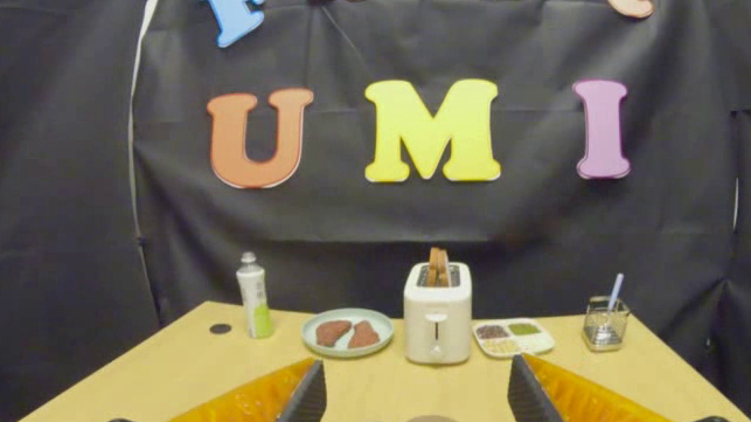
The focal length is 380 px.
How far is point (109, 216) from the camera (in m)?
0.79
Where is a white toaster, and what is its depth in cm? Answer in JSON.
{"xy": [436, 306], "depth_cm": 61.3}
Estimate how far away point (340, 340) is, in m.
0.71
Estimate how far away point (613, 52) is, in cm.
86.8
